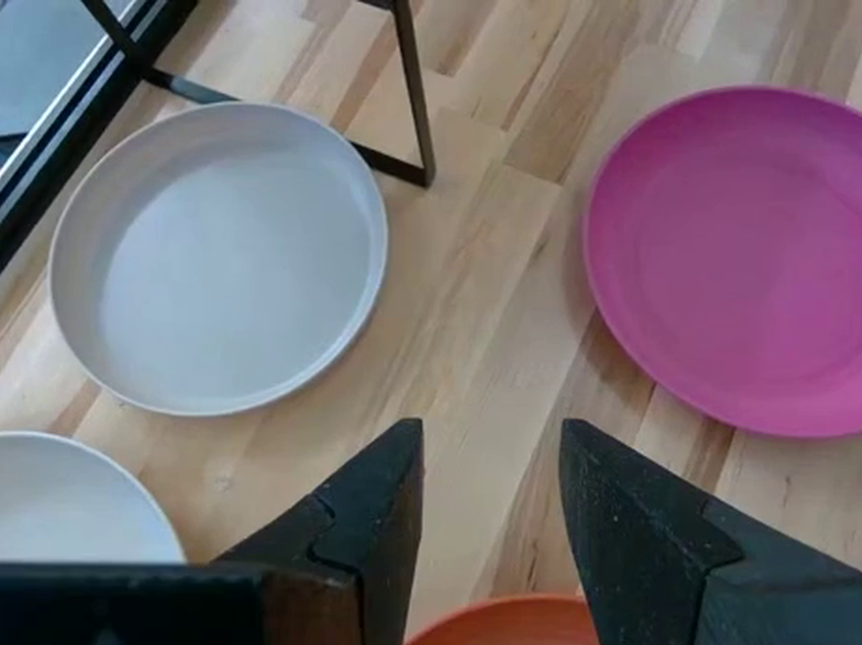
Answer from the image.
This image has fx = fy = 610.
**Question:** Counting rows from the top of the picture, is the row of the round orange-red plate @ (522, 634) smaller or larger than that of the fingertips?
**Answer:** larger

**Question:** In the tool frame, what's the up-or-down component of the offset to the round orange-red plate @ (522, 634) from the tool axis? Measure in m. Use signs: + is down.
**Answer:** 0.160

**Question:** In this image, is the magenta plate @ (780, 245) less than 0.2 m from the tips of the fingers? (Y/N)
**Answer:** N

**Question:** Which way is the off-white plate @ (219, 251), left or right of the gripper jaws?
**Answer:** left

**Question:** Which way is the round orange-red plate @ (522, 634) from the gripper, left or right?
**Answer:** right

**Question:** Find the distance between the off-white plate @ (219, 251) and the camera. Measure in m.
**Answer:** 0.349

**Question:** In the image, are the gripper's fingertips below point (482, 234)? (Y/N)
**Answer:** Y

